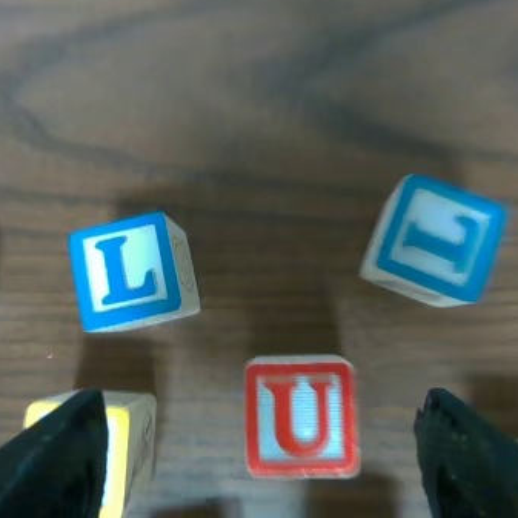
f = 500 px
Which direction, as seen by the camera, would carry the yellow-faced cube at pixel (129, 408) away from the block at pixel (431, 251) rather than toward it: right or left? Answer: Left.
Would pushing the yellow-faced cube at pixel (129, 408) to the right, as seen from the camera, move it toward the block at pixel (431, 251)? Answer: Yes.
